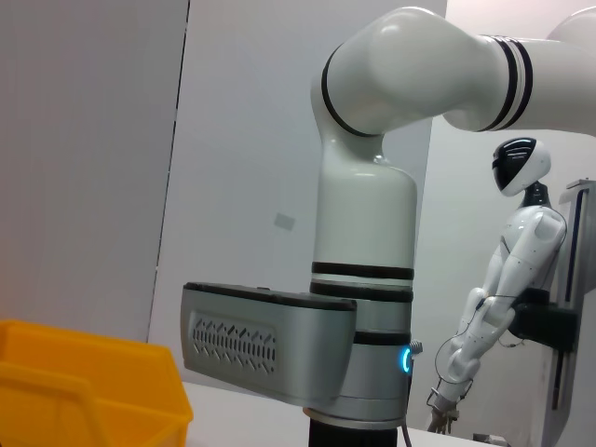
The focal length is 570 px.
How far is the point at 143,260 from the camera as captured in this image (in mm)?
866

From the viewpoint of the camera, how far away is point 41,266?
2.093 feet

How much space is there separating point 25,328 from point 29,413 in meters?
0.164

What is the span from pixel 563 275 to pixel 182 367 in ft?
4.929

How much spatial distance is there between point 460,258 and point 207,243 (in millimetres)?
1659

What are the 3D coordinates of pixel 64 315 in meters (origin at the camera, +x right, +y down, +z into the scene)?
(-0.274, 0.108, 0.691)

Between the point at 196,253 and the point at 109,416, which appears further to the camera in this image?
the point at 196,253

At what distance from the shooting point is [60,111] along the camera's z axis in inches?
25.16

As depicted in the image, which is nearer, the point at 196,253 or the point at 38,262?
the point at 38,262

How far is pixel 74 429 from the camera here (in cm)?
43.1

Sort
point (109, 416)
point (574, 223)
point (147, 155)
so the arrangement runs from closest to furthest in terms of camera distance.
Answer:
point (109, 416)
point (147, 155)
point (574, 223)

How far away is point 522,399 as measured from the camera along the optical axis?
88.95 inches

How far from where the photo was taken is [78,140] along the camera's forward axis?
67.6 centimetres

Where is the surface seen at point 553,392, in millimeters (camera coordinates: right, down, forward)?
(846, 538, 1853)

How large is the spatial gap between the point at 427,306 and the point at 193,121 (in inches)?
66.45

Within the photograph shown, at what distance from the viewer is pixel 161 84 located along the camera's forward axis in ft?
2.802

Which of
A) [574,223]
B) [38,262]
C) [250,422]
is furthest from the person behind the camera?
[574,223]

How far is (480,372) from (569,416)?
0.529m

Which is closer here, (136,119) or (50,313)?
(50,313)

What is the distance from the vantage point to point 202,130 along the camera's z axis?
90.1 cm

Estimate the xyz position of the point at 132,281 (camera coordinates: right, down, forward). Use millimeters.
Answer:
(-235, 82, 841)

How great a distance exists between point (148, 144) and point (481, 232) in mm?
1781

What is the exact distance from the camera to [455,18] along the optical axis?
2.258 meters
